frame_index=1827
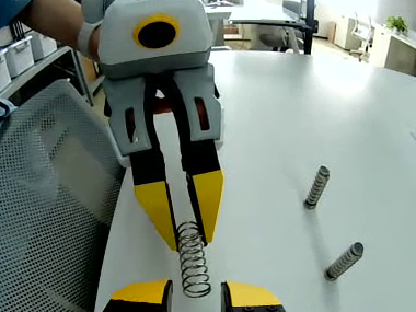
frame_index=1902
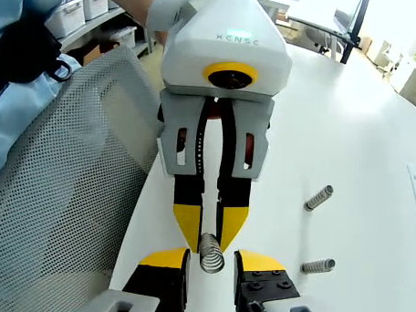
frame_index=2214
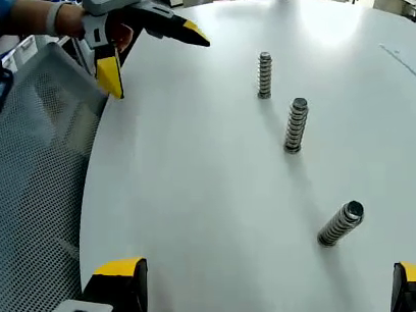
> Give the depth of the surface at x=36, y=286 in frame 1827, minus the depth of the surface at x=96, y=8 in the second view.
-87.3 cm
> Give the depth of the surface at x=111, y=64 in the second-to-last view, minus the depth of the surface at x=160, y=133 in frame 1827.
-14.7 cm
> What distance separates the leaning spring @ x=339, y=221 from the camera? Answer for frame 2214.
11.1 cm
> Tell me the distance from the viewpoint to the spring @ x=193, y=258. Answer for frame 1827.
13.1 cm
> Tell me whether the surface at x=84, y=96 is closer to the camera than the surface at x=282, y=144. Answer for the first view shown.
No
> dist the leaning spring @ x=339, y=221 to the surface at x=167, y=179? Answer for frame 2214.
15.5 cm
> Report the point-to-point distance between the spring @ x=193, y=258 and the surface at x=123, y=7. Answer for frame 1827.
15.1 cm
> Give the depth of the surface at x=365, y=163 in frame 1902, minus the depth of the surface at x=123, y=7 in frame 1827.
19.0 cm
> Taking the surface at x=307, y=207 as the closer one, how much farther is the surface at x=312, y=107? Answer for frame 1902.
13.0 cm
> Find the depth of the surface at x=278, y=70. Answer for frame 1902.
8.0 cm
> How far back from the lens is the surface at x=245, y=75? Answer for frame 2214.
29.2 cm
